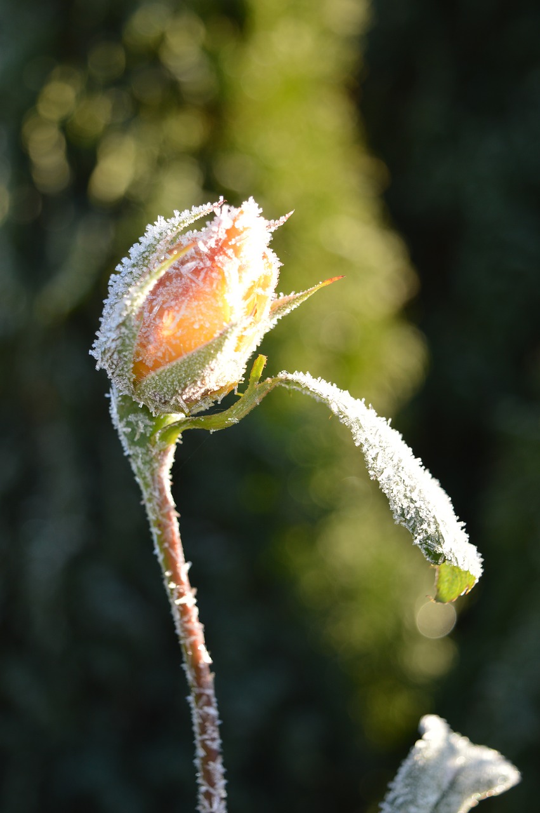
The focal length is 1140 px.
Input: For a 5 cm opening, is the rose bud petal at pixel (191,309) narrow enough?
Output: Yes
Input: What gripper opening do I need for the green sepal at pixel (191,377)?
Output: It measures about 0.7 cm.
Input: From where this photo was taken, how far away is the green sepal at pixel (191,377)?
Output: 14.2 cm, roughly.
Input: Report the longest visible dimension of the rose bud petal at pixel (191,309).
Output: About 2.8 cm.
